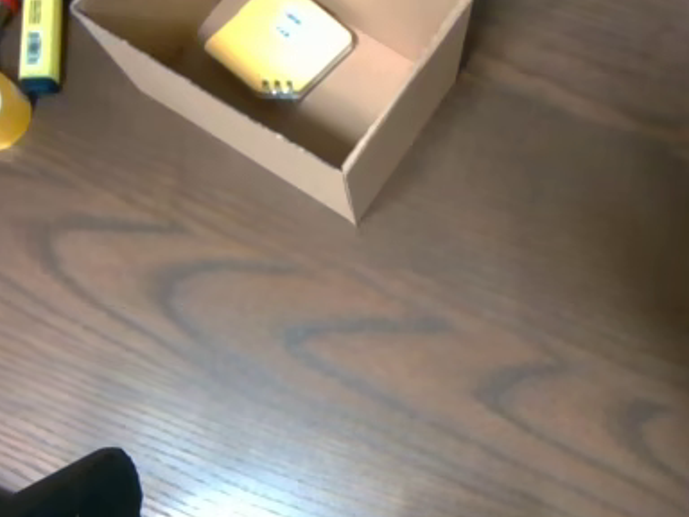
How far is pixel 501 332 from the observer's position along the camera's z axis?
0.390 m

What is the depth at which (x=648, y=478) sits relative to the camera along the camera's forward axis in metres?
0.360

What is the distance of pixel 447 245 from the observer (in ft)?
1.334

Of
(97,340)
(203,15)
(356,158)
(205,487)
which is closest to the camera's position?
(356,158)

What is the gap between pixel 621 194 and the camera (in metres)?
0.403

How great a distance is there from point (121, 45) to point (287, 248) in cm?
15.8

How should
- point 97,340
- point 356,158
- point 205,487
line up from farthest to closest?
point 97,340
point 205,487
point 356,158

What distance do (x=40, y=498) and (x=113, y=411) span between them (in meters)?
0.350

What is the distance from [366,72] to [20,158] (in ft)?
0.847

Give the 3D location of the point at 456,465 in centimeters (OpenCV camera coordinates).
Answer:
(7.5, 13.7, 37.4)

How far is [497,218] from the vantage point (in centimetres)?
40.8

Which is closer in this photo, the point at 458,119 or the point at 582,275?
the point at 582,275

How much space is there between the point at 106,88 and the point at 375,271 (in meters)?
0.242

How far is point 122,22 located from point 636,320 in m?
0.392

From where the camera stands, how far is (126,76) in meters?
0.455

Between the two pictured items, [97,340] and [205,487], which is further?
[97,340]

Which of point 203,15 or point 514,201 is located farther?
point 203,15

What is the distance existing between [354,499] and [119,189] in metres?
0.271

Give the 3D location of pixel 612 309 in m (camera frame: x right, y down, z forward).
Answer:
(0.187, 0.035, 0.386)

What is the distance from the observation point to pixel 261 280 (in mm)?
412

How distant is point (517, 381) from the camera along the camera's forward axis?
15.03 inches

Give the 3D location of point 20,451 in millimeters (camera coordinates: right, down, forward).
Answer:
(-211, 127, 401)

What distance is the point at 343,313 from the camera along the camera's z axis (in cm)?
40.2
